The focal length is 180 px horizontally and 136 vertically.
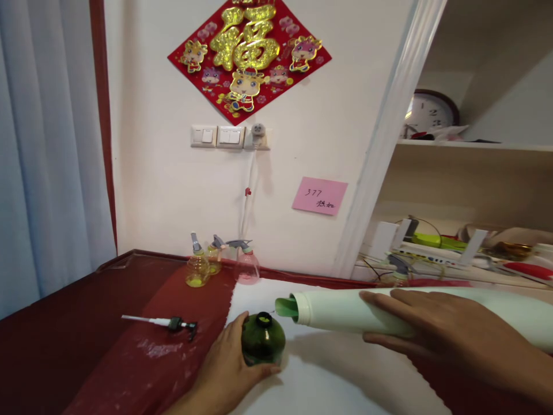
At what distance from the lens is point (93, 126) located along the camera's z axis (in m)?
0.393

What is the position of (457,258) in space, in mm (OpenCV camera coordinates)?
(639, 245, 831)

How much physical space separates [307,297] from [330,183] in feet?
1.427

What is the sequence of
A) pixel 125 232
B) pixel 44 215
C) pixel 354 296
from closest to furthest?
pixel 354 296 → pixel 44 215 → pixel 125 232

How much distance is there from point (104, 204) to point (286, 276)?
0.683m

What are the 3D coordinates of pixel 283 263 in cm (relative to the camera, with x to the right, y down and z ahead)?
(2.0, 26.9, 67.4)

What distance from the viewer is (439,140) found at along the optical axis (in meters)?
0.627

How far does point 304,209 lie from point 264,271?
32.6 cm

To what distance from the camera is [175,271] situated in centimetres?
55.3

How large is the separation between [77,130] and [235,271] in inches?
26.46

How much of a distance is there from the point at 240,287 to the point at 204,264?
0.143m

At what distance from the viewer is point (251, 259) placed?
0.576 metres

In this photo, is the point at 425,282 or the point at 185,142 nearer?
the point at 185,142

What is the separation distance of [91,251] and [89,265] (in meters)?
0.061

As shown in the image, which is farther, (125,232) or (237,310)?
(125,232)

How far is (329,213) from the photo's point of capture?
0.643m

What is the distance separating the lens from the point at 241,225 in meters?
0.619

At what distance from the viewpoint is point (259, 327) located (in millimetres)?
319

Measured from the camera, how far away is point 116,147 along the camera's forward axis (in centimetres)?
52.0

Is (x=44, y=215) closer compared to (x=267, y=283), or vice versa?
(x=44, y=215)

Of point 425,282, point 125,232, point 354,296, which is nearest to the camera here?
point 354,296

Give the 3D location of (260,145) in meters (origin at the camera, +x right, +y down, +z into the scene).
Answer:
(-0.052, -0.242, 0.537)

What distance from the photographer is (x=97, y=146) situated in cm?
41.3
